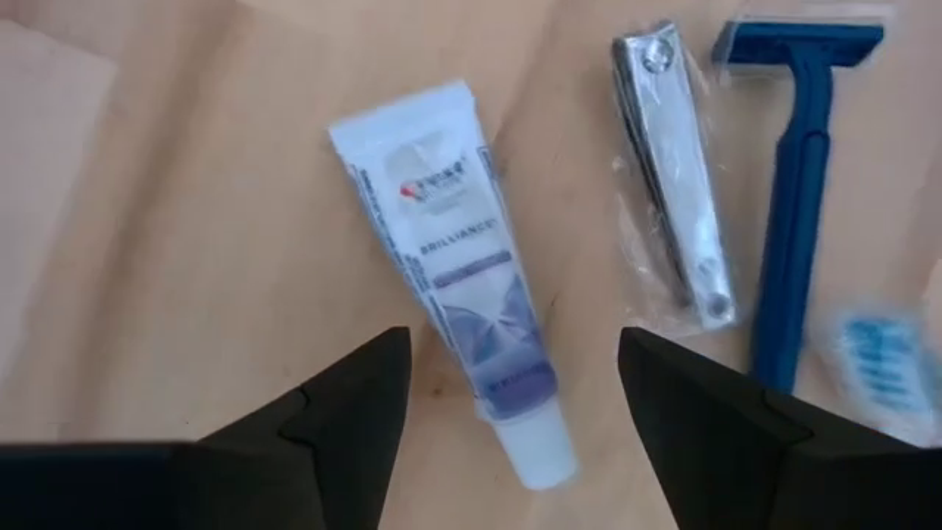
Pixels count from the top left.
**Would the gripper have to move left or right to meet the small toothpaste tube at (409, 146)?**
left

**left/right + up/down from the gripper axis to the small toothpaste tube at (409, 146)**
left by 2.5 cm / up by 4.4 cm

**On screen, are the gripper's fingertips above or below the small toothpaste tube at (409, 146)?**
below

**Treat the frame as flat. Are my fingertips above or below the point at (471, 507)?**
above

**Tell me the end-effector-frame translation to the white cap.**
right by 0.5 cm / down by 2.5 cm / forward by 0.2 cm

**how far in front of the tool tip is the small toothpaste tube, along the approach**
1.9 cm

